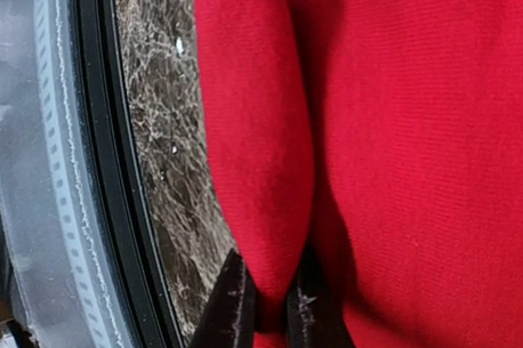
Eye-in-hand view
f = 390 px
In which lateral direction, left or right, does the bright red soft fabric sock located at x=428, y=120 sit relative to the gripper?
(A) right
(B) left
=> A
